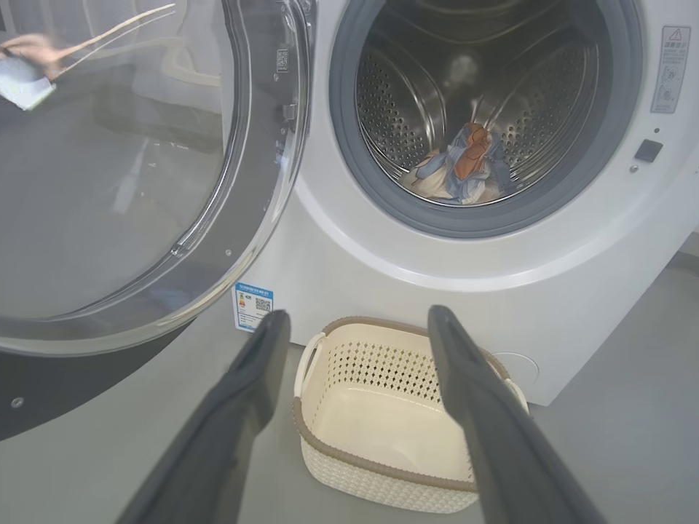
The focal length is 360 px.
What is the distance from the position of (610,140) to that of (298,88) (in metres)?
0.33

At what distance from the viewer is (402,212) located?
46.3cm

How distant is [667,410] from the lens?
0.64m

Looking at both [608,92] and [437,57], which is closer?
[608,92]

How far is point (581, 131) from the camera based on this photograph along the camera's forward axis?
387 mm

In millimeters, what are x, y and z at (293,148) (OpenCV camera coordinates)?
(-45, -89, 283)

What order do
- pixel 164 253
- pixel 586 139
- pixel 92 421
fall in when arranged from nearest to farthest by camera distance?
1. pixel 164 253
2. pixel 586 139
3. pixel 92 421

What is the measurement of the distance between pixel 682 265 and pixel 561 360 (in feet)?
3.45

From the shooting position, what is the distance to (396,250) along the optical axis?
49.3 centimetres

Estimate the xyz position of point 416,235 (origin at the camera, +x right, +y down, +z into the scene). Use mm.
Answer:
(89, -35, 476)

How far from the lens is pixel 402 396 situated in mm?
589

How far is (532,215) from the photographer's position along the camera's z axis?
0.42 m

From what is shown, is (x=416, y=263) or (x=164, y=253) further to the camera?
(x=416, y=263)

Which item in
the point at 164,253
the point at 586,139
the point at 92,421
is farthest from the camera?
the point at 92,421

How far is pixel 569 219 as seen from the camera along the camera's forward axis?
0.42 m

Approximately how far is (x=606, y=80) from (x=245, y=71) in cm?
34.9

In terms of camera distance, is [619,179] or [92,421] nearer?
[619,179]

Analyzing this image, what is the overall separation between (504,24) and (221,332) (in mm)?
700

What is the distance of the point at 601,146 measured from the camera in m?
0.36

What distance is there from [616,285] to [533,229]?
0.425 ft

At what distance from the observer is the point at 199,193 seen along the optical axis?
29.9cm

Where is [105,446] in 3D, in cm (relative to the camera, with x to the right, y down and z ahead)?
(-31.9, 24.3, 47.5)

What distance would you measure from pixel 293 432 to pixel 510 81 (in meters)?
0.70
